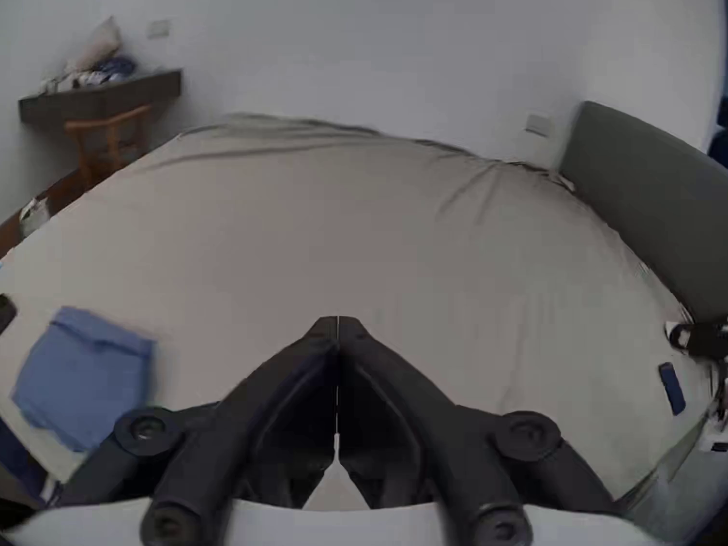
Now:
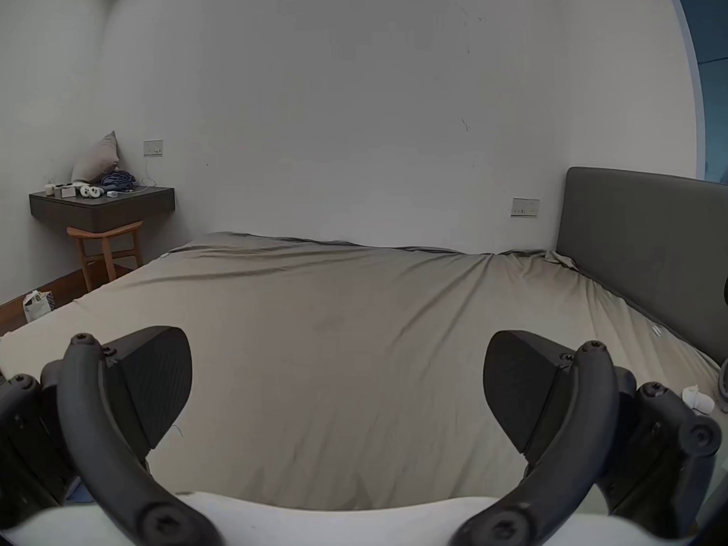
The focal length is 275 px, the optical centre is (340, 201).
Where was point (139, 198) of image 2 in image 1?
[145, 80]
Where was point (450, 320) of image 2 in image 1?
[476, 210]
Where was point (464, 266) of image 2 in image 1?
[477, 169]
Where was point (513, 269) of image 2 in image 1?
[522, 182]
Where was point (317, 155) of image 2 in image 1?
[344, 37]
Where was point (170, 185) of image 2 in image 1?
[177, 66]
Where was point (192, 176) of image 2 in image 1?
[202, 56]
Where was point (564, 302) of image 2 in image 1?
[568, 218]
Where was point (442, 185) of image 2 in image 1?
[465, 86]
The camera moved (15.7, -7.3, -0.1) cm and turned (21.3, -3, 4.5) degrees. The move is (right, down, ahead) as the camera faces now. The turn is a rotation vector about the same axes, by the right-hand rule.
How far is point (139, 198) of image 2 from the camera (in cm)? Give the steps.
In image 1: (145, 80)
Lens distortion: too large to triangulate
Estimated depth ≈ 120.9 cm
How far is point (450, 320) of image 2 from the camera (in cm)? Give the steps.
In image 1: (476, 210)
Lens distortion: too large to triangulate
Estimated depth ≈ 72.2 cm
